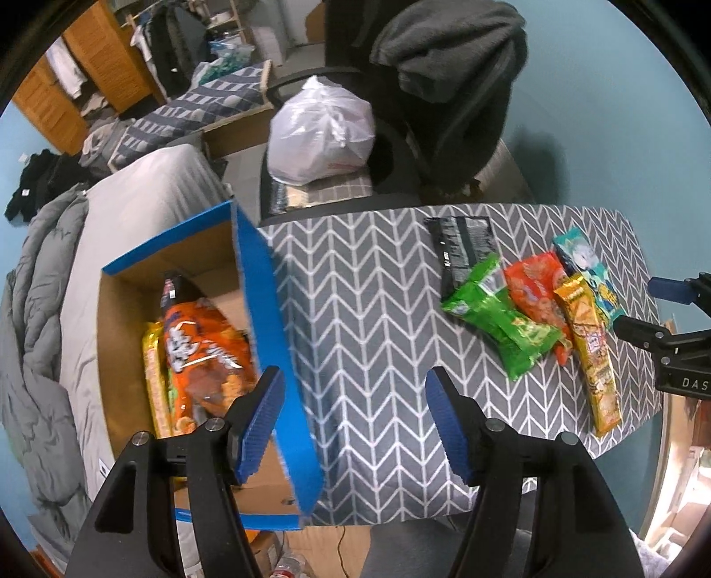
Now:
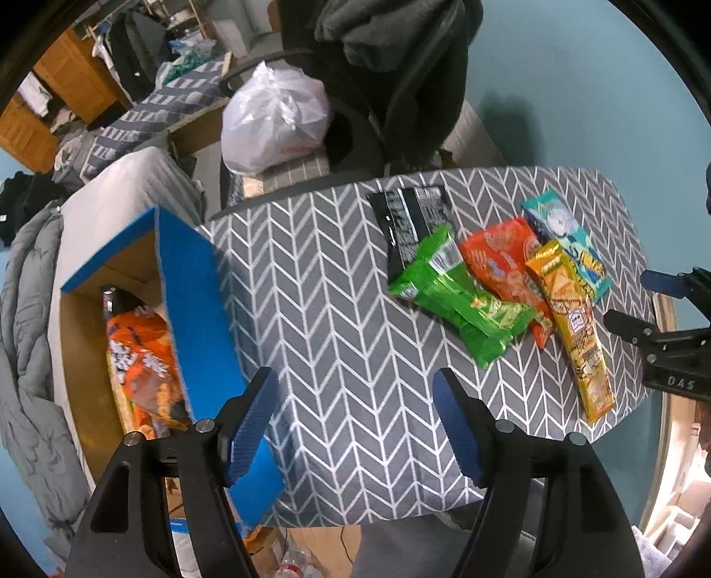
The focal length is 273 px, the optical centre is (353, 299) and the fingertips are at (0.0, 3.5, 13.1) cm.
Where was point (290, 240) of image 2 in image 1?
[350, 252]
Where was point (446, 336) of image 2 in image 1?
[485, 350]
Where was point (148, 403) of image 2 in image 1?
[209, 394]
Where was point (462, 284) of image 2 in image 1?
[506, 305]
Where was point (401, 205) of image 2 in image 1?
[455, 232]
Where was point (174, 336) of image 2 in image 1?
[252, 330]
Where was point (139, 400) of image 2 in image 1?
[197, 390]
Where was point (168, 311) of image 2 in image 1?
[247, 305]
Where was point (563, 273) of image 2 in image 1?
[584, 301]
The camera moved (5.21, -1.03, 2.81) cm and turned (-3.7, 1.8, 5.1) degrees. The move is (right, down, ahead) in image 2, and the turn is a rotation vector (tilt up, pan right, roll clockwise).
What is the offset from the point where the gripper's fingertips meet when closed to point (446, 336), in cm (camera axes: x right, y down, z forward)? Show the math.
Same point in image 1: (485, 350)
Lens distortion: too large to triangulate
Depth by eye: about 26.7 cm
Right of the camera: about 9.6 cm
Down from the camera: about 3.8 cm
Offset = (right, down, depth) - fingertips = (9.6, 3.8, 26.7) - (0.0, 3.5, 13.1) = (9.6, 0.3, 13.6) cm
Between the fingers? no
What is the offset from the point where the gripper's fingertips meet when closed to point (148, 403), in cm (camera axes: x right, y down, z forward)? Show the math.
Same point in image 1: (209, 394)
Lens distortion: too large to triangulate
Depth by eye: about 16.9 cm
Right of the camera: about -17.3 cm
Down from the camera: about 8.8 cm
Offset = (right, down, depth) - fingertips = (-17.3, 8.8, 16.9) - (0.0, 3.5, 13.1) = (-17.3, 5.3, 3.8) cm
Between the fingers? no
